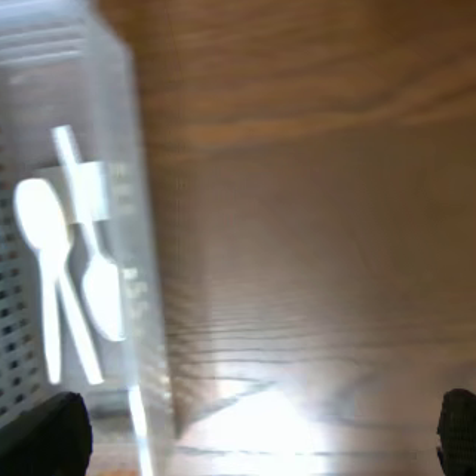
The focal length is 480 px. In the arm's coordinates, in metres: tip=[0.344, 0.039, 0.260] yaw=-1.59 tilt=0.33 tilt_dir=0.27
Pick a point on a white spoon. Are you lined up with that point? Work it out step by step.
White spoon: pixel (40, 217)
Going straight down, the gripper lands at: (293, 260)
Offset right in the image ~ -0.188 m
Offset up in the image ~ 0.032 m
Image right, in the arm's axes = (cos(yaw), sin(yaw)) = (cos(-1.59), sin(-1.59)) = (-0.019, -1.000)
Image up, in the arm's axes = (-sin(yaw), cos(yaw)) = (1.000, -0.019)
Move = offset right * image right + offset up * image up = -0.188 * (-0.019, -1.000) + 0.032 * (1.000, -0.019) = (0.036, 0.187) m
Goal = tip + move = (0.344, 0.039) + (0.036, 0.187) = (0.380, 0.226) m
Distance to move = sqrt(0.036**2 + 0.187**2) = 0.190 m
Lined up (within 0.02 m)? 0.190 >= 0.02, so no
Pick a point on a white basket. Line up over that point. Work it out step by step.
White basket: pixel (11, 61)
Going straight down, the gripper lands at: (293, 260)
Offset right in the image ~ -0.208 m
Offset up in the image ~ 0.147 m
Image right, in the arm's axes = (cos(yaw), sin(yaw)) = (cos(-1.59), sin(-1.59)) = (-0.019, -1.000)
Image up, in the arm's axes = (-sin(yaw), cos(yaw)) = (1.000, -0.019)
Move = offset right * image right + offset up * image up = -0.208 * (-0.019, -1.000) + 0.147 * (1.000, -0.019) = (0.151, 0.205) m
Goal = tip + move = (0.344, 0.039) + (0.151, 0.205) = (0.495, 0.244) m
Distance to move = sqrt(0.151**2 + 0.205**2) = 0.255 m
Lined up before the move (within 0.02 m)? 0.255 >= 0.02, so no
